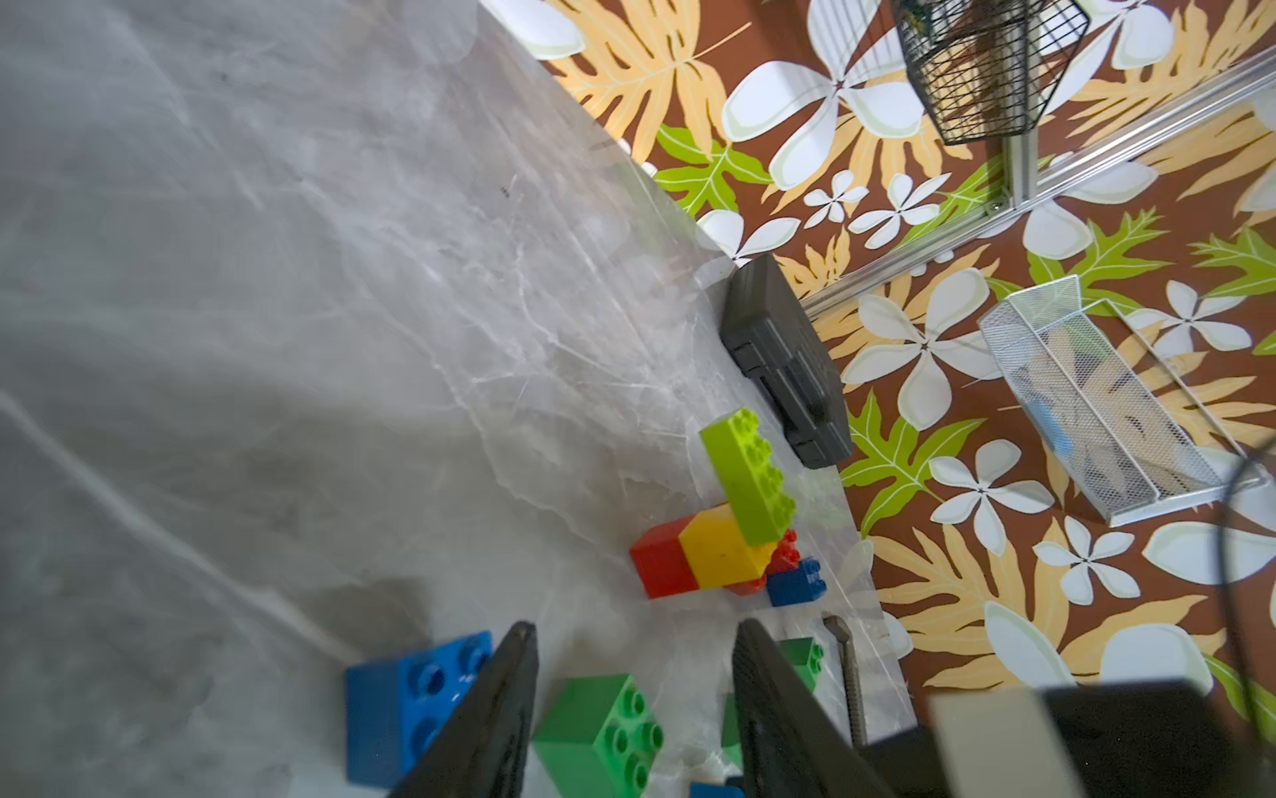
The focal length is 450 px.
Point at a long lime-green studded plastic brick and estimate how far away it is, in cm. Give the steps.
Location: (764, 508)
Edge pixels: (725, 418), (777, 540)
Size in the image = √((777 − 725)² + (540 − 418)²) = 133 px
True size ≈ 6.4 cm
Depth = focal length × true size ÷ size in the image = 450 × 6.4 ÷ 133 = 21.7 cm
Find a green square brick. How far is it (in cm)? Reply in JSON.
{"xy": [600, 738], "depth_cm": 17.4}
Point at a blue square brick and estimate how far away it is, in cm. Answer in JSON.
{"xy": [405, 693], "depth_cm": 12.7}
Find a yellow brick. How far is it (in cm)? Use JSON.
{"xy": [724, 560], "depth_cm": 24.7}
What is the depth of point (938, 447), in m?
0.71
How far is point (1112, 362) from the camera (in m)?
0.60
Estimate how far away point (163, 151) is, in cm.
16.3
